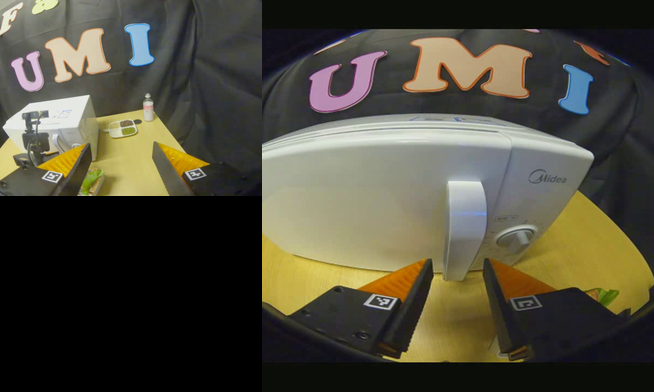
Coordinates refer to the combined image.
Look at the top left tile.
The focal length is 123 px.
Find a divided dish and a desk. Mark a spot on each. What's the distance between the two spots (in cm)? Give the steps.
Divided dish: at (122, 128), depth ≈ 68.2 cm
Desk: at (131, 167), depth ≈ 42.7 cm
Gap in the image plane ≈ 12.8 cm
Depth gap = 68.2 - 42.7 = 25.5 cm
Straight-line distance = √(gap in the image plane² + depth gap²) = √(12.8² + 25.5²) = 28.5 cm
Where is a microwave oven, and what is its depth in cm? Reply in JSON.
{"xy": [55, 125], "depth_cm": 38.9}
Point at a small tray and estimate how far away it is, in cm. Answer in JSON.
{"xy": [92, 182], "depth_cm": 28.0}
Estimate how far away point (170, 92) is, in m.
0.849
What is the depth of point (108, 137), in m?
0.646
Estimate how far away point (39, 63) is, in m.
0.649
